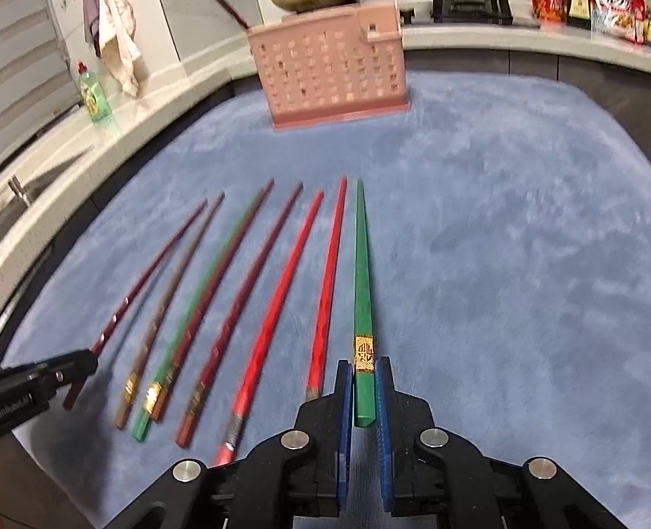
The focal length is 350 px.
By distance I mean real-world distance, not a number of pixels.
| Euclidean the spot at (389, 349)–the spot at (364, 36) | 36 centimetres |
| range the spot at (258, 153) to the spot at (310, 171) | 10 centimetres |
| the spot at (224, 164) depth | 41 centimetres |
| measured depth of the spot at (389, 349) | 18 centimetres |
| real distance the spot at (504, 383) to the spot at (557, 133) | 32 centimetres |
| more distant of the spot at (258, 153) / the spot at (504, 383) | the spot at (258, 153) |
